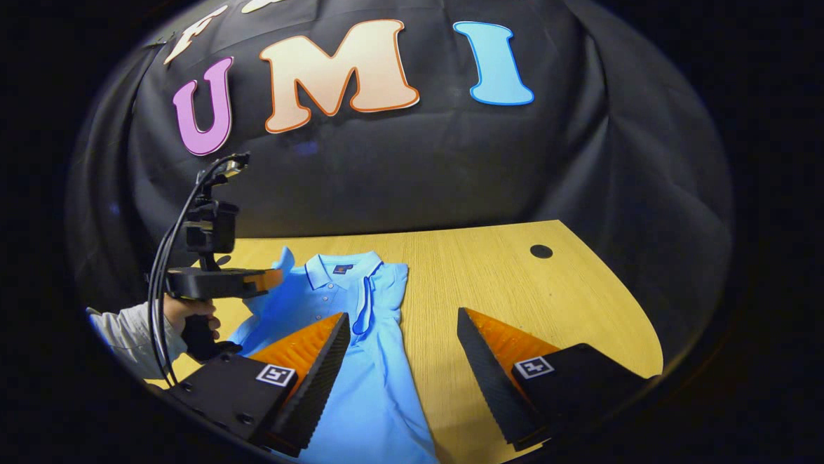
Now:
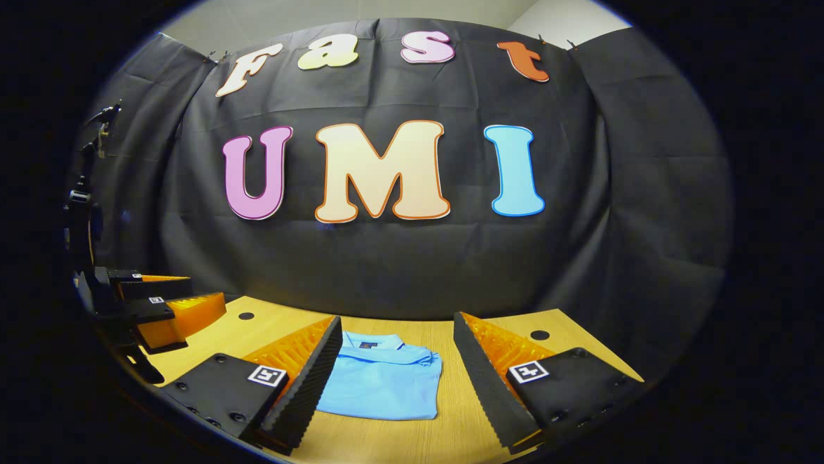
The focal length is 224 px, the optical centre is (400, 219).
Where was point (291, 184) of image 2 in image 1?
[238, 106]
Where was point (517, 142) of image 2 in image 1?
[495, 37]
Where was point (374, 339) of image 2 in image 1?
[349, 260]
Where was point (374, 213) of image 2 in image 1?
[330, 111]
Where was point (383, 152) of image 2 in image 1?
[334, 52]
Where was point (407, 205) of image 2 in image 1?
[366, 97]
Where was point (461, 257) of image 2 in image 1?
[439, 153]
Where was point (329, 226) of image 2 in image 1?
[283, 136]
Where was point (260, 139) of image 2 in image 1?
[204, 77]
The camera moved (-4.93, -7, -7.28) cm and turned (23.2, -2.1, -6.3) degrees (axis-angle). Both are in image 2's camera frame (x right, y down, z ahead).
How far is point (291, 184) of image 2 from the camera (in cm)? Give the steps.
In image 1: (238, 106)
Lens distortion: too large to triangulate
Depth by eye ≈ 57.0 cm
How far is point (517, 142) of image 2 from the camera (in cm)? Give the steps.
In image 1: (495, 37)
Lens distortion: too large to triangulate
Depth by eye ≈ 54.8 cm
